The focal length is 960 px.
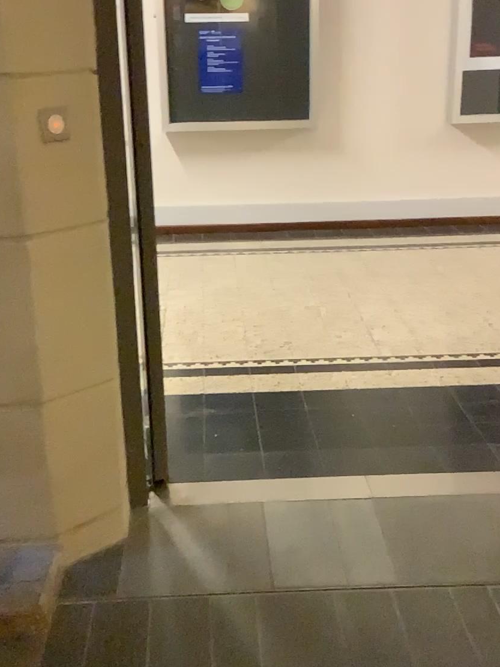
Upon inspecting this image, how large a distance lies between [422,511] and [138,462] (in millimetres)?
885

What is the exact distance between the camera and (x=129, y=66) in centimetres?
266

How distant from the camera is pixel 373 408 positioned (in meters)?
3.73

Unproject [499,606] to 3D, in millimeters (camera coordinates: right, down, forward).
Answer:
(634, 695, 2429)

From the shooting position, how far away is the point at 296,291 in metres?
4.95

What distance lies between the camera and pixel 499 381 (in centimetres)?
398

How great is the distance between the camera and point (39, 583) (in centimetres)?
251

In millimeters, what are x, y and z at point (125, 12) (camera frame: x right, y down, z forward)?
(-336, -867, 2595)

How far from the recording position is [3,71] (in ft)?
7.36

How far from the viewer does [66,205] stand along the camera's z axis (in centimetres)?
241

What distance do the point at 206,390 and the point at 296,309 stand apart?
1.04 m

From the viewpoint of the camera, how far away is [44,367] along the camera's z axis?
250 centimetres

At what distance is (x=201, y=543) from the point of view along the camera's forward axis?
108 inches

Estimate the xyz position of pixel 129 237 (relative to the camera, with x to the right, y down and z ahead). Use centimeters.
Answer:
(-35, -28, 279)
